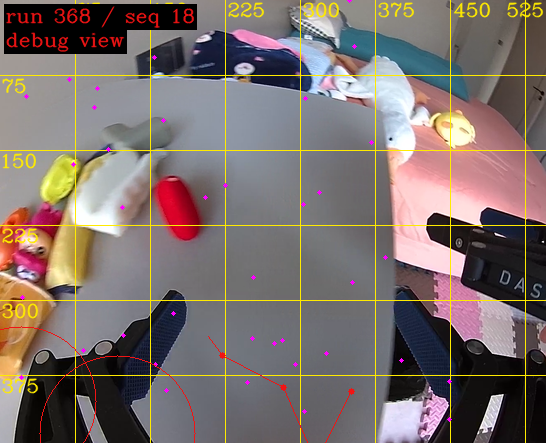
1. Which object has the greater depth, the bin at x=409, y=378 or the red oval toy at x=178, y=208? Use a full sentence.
Between the bin at x=409, y=378 and the red oval toy at x=178, y=208, the more distant from the lens is the bin.
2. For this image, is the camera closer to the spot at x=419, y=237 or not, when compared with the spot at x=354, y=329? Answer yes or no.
No
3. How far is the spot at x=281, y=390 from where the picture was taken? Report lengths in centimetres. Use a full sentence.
From where the picture was taken, the spot at x=281, y=390 is about 12.3 cm away.
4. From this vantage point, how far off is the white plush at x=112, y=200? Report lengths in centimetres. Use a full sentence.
The range from the camera to the white plush at x=112, y=200 is 15.9 cm.
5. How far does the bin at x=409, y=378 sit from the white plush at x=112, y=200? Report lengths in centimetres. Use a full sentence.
Measured point to point, the white plush at x=112, y=200 and the bin at x=409, y=378 are 79.1 cm apart.
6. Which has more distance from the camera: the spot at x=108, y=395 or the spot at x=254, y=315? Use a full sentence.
Of the pair the spot at x=254, y=315 and the spot at x=108, y=395, the one farther out is the spot at x=254, y=315.
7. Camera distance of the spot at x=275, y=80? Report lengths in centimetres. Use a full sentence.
In this image, the depth of the spot at x=275, y=80 is roughly 49.3 cm.
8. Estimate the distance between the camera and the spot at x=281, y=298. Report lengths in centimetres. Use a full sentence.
Measured from the camera, the spot at x=281, y=298 is 15.9 cm away.
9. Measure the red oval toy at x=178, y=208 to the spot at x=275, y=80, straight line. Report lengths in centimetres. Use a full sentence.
The Euclidean distance from the red oval toy at x=178, y=208 to the spot at x=275, y=80 measures 45.1 cm.
